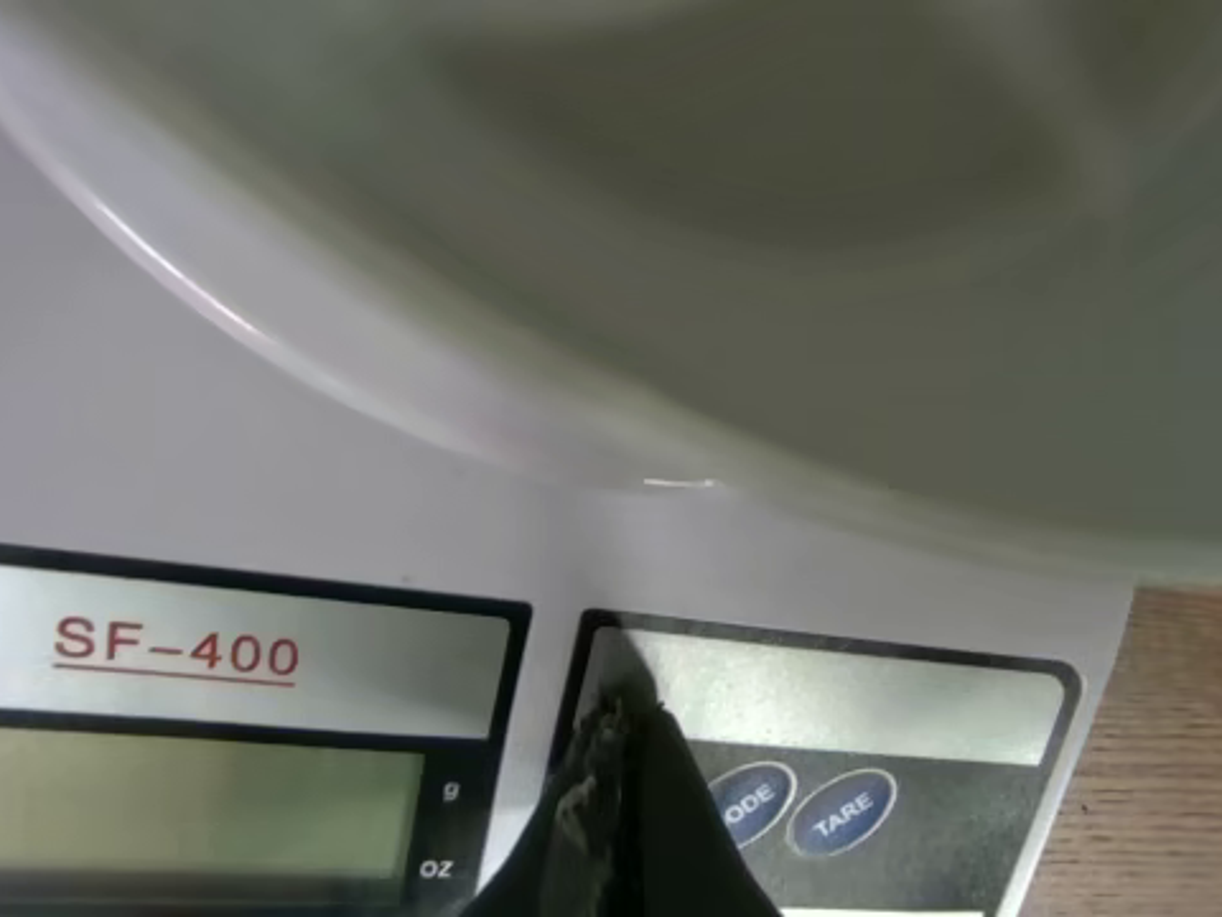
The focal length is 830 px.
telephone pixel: Telephone not found.
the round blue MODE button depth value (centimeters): 10.3
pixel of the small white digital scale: <62, 434>
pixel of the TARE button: <846, 816>
